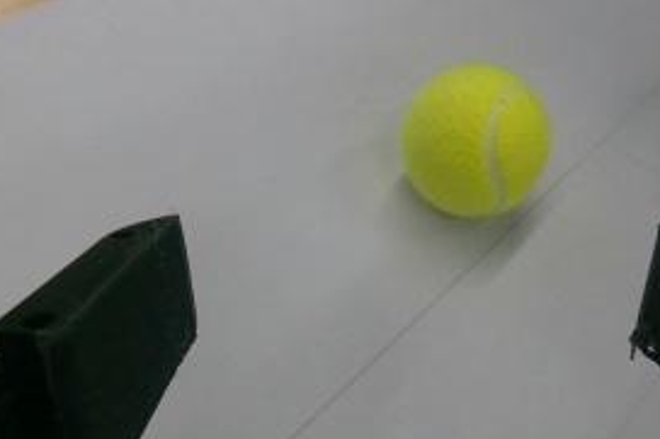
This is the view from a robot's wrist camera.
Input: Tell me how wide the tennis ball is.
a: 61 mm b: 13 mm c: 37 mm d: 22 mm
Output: a
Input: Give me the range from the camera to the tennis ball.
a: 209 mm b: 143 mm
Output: a
